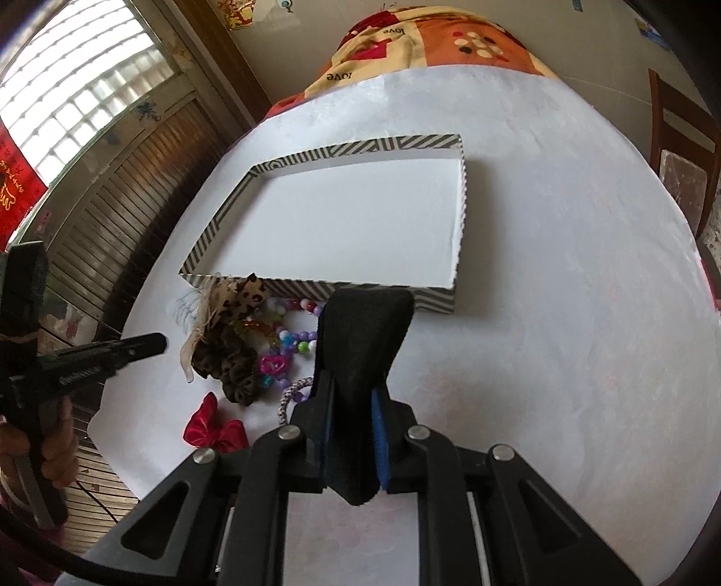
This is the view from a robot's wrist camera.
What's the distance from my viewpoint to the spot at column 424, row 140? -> approx. 28.8 cm
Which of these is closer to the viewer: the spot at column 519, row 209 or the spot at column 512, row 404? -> the spot at column 512, row 404
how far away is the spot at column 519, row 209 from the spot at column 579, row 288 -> approx. 10.4 cm
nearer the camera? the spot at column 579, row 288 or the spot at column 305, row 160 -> the spot at column 579, row 288
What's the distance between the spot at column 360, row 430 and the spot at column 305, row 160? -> approx. 38.8 cm
